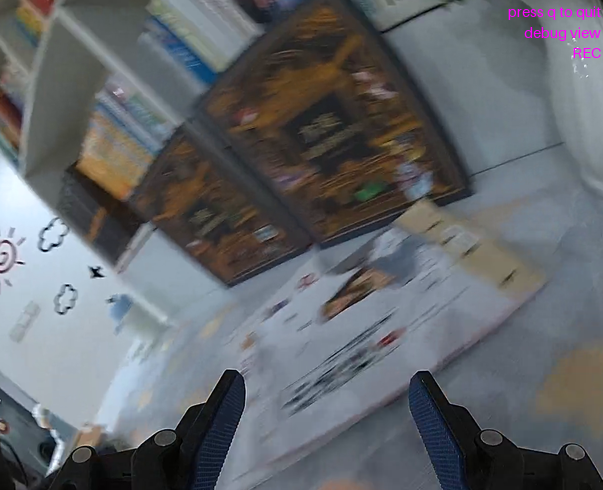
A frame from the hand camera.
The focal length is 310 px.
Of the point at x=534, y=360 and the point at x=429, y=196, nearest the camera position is the point at x=534, y=360.
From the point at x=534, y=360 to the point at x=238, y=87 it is 12.7 inches.
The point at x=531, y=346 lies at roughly 4.7 inches from the camera.
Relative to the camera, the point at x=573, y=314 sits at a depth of 4.5 inches.
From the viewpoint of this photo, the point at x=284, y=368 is 9.7 inches away.
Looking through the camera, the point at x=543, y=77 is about 7.4 inches away.
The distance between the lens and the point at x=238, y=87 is 10.8 inches.
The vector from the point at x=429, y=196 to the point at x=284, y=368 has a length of 8.3 inches.
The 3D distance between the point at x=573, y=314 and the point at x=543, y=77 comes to 9.0 inches.
